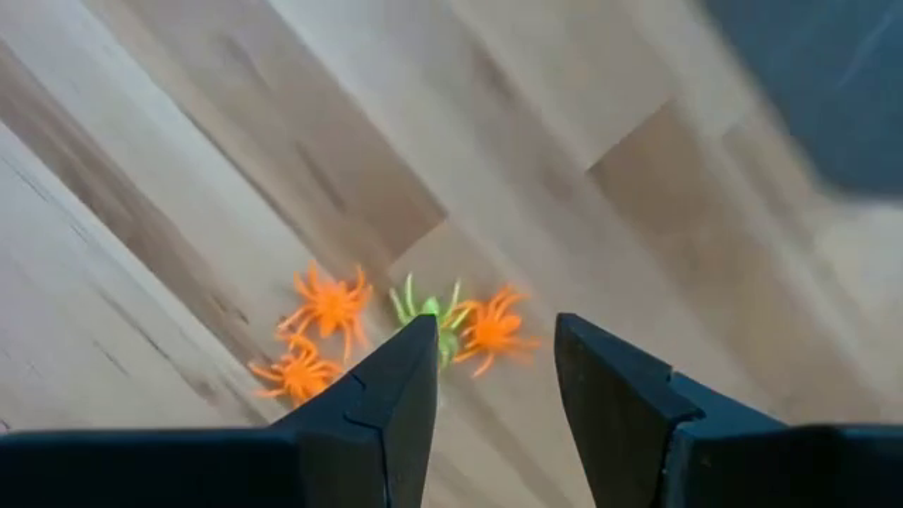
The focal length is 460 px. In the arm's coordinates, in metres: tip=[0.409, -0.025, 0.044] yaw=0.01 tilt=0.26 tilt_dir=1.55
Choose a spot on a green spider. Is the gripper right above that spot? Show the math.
Green spider: at (449, 322)
Where the gripper would land: (487, 292)
Gap right in the picture ~ -0.013 m
Gap up in the picture ~ -0.010 m
Picture right, in the arm's axes = (cos(yaw), sin(yaw)) = (cos(0.01), sin(0.01)) = (1.000, 0.010)
Picture up, in the arm's axes = (-sin(yaw), cos(yaw)) = (-0.010, 1.000)
Move = gap right * picture right + gap up * picture up = -0.013 * (1.000, 0.010) + (-0.010) * (-0.010, 1.000) = (-0.013, -0.010) m
Goal = tip + move = (0.409, -0.025) + (-0.013, -0.010) = (0.396, -0.035) m
Distance to move = sqrt((-0.013)**2 + (-0.010)**2) = 0.016 m
Lined up (within 0.02 m)? 0.016 < 0.02, so yes
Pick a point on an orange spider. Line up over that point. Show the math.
Orange spider: at (487, 336)
Where the gripper would land: (487, 292)
Gap right in the picture ~ 0.001 m
Gap up in the picture ~ -0.016 m
Picture right, in the arm's axes = (cos(yaw), sin(yaw)) = (cos(0.01), sin(0.01)) = (1.000, 0.010)
Picture up, in the arm's axes = (-sin(yaw), cos(yaw)) = (-0.010, 1.000)
Move = gap right * picture right + gap up * picture up = 0.001 * (1.000, 0.010) + (-0.016) * (-0.010, 1.000) = (0.001, -0.016) m
Goal = tip + move = (0.409, -0.025) + (0.001, -0.016) = (0.410, -0.041) m
Distance to move = sqrt(0.001**2 + (-0.016)**2) = 0.016 m
Already lined up (within 0.02 m)? 0.016 < 0.02, so yes
